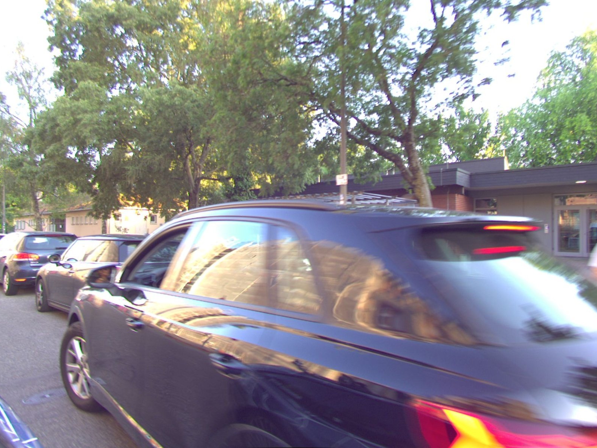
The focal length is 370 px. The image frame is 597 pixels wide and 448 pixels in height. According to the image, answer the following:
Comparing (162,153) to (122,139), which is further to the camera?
(122,139)

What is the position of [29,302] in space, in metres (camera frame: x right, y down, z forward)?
(-5.73, 1.58, 7.52)

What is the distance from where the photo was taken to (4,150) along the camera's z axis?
24.0m

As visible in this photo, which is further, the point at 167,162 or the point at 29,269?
the point at 167,162

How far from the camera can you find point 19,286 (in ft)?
27.6

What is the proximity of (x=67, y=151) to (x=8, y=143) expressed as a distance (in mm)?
16978

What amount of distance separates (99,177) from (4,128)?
14.2 meters

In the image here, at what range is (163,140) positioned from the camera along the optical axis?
12.5 metres

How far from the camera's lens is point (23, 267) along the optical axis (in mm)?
8202

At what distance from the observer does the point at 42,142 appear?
48.6ft

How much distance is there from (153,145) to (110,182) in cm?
482

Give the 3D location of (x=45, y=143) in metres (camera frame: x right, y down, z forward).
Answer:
(-10.65, -3.18, 14.85)

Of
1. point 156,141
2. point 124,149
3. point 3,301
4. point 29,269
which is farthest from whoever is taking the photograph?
point 124,149

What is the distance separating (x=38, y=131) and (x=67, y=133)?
89.7 inches

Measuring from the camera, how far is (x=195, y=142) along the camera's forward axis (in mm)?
14946

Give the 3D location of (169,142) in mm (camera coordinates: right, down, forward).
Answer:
(-4824, -2781, 12895)

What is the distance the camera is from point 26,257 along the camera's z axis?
8223 mm

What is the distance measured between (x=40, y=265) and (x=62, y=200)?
27915 millimetres

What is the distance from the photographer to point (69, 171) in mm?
14149

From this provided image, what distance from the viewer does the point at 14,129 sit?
24753 millimetres

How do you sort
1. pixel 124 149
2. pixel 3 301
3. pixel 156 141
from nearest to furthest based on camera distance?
pixel 3 301 → pixel 156 141 → pixel 124 149

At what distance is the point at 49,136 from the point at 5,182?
13829 millimetres

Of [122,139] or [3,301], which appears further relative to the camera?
[122,139]
